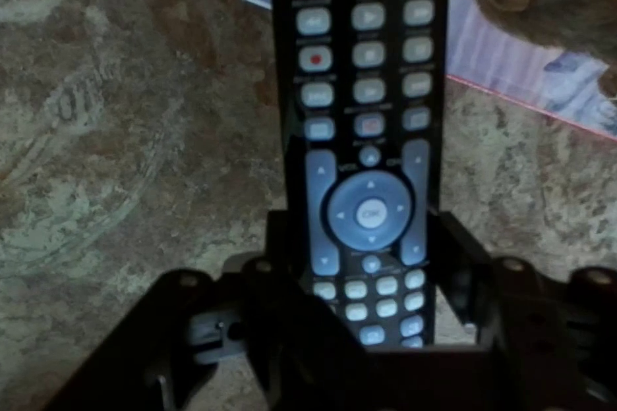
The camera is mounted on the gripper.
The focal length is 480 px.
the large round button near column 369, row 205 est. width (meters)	0.026
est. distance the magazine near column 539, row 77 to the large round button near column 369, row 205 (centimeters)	11.0
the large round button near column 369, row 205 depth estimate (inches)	5.7
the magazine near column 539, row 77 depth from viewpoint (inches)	7.9
